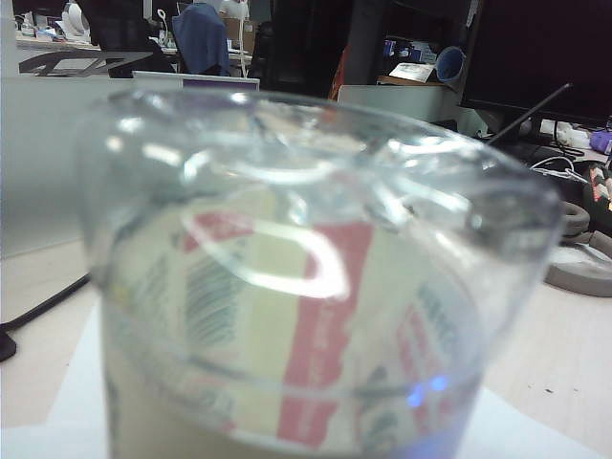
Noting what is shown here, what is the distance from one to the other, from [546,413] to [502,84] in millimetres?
914

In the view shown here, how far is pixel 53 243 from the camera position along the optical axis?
1.465 ft

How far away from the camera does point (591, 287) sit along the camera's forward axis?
1.577 ft

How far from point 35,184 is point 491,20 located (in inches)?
37.92

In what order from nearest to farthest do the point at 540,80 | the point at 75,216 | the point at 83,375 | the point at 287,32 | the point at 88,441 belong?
the point at 88,441
the point at 83,375
the point at 75,216
the point at 287,32
the point at 540,80

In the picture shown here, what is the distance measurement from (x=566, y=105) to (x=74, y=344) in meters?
1.270

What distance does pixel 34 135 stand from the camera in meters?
0.399

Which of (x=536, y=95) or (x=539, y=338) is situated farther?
(x=536, y=95)

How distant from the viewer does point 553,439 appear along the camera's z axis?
28.6cm

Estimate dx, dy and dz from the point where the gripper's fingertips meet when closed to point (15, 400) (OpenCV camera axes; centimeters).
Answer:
(-17.2, 6.5, 16.9)

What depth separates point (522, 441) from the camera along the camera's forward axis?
0.923 ft

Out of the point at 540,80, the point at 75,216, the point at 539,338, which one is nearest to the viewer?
the point at 539,338

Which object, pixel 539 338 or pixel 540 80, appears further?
pixel 540 80

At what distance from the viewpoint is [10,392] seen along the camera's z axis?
0.269 meters

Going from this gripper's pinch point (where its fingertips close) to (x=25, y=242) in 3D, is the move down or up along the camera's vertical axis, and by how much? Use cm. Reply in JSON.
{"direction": "up", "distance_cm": 2.6}

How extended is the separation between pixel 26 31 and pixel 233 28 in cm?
195.3

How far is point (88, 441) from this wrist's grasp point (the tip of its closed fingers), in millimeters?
206

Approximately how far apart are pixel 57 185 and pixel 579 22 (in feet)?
4.047

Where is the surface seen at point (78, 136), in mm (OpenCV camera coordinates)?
(-230, -92, 427)

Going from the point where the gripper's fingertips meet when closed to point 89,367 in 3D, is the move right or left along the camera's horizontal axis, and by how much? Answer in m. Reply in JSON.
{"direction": "left", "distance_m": 0.143}

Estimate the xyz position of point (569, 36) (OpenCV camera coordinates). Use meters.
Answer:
(0.642, -0.487, 1.093)

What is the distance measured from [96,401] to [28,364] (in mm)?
62

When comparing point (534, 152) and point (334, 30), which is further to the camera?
point (534, 152)

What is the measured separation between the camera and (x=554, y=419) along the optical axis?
0.303 m

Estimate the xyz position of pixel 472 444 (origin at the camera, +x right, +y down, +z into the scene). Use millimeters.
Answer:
(100, 135, 275)

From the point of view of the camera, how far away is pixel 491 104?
103.9 cm

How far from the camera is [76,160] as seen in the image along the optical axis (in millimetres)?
433
